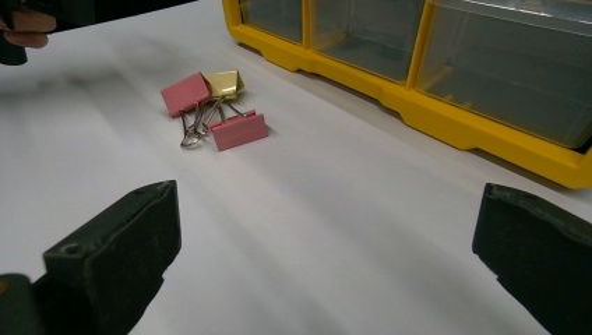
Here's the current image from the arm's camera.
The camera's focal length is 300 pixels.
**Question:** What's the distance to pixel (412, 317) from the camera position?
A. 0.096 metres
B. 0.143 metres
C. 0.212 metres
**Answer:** B

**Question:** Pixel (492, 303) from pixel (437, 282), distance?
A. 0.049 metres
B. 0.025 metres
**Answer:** B

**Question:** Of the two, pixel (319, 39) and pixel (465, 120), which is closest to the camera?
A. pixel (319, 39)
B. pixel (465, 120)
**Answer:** B

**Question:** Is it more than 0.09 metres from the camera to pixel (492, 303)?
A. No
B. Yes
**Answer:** B

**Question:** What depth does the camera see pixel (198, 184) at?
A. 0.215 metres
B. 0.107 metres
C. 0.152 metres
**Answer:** A

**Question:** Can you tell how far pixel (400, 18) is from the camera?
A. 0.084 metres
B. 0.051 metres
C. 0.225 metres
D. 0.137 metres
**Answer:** C

